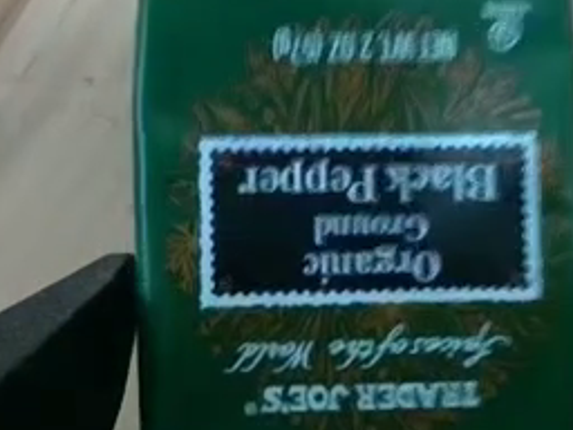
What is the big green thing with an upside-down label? A container of ground black pepper
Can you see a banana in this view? No, there is no banana in view.
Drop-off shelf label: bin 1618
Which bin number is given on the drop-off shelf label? Bin 1618
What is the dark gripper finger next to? The dark gripper finger is next to the green spice container.
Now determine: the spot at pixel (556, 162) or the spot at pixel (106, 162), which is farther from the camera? the spot at pixel (106, 162)
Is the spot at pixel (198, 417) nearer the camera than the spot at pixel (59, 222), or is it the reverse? the spot at pixel (198, 417)
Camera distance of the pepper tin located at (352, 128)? 87 millimeters
